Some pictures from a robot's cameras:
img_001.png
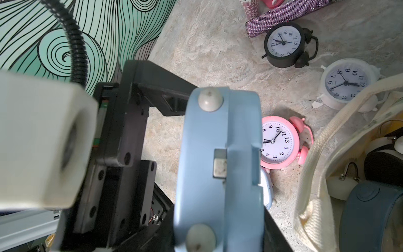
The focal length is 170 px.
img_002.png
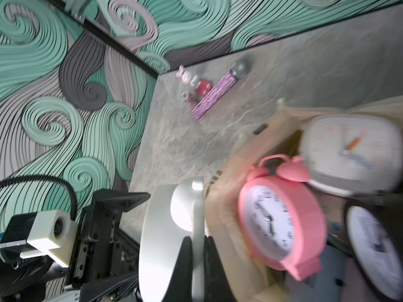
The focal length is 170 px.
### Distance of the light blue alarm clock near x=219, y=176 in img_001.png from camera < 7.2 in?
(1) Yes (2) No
1

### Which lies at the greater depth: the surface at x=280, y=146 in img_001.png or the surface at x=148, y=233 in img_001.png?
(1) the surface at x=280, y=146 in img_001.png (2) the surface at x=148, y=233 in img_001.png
1

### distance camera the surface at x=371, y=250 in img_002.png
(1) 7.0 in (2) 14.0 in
1

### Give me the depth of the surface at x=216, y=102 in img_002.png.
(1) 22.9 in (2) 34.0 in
1

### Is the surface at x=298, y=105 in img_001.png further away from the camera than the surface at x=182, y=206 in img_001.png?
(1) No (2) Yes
2

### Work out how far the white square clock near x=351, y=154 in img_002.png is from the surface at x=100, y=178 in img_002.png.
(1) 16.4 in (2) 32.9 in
2

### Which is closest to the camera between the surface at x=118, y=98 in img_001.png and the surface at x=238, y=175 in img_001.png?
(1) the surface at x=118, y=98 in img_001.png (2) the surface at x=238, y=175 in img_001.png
2

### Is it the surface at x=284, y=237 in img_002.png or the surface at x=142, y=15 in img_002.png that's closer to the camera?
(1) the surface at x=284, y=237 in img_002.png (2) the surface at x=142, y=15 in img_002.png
1

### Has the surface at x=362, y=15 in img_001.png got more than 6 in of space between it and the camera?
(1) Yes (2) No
1

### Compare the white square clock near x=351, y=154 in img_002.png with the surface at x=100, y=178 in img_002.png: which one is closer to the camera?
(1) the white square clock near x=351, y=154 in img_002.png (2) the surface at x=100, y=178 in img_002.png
1

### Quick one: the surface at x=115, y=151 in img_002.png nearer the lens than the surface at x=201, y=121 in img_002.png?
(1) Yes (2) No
2

